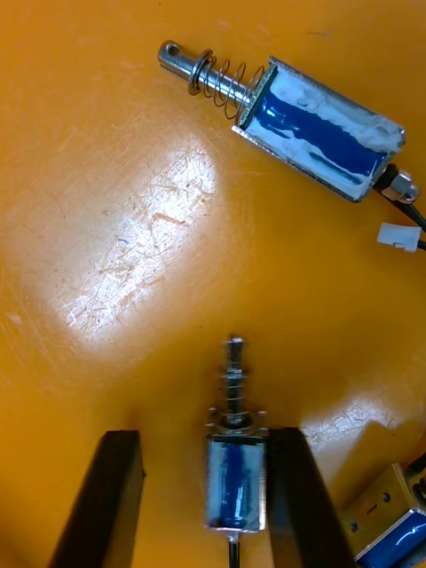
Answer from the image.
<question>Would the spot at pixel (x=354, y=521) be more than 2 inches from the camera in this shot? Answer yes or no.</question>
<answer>yes</answer>
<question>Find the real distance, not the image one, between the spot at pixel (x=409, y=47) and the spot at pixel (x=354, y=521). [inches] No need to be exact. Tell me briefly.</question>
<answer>It comes to 5 inches.</answer>
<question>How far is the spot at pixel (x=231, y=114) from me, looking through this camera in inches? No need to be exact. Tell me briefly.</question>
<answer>Roughly 3 inches from the viewpoint.</answer>
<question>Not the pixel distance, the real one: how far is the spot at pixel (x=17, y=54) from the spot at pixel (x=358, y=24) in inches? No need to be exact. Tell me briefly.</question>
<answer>About 3 inches apart.</answer>
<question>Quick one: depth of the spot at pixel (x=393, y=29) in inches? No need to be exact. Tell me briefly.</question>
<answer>Looks like 3 inches.</answer>
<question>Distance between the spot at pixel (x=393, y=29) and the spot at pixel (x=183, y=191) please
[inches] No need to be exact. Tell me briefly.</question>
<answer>About 2 inches apart.</answer>
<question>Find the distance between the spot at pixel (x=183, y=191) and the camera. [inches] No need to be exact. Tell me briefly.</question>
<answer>The depth is 3 inches.</answer>
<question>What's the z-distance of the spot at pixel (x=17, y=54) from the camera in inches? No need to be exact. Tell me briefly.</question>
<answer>The depth is 3 inches.</answer>
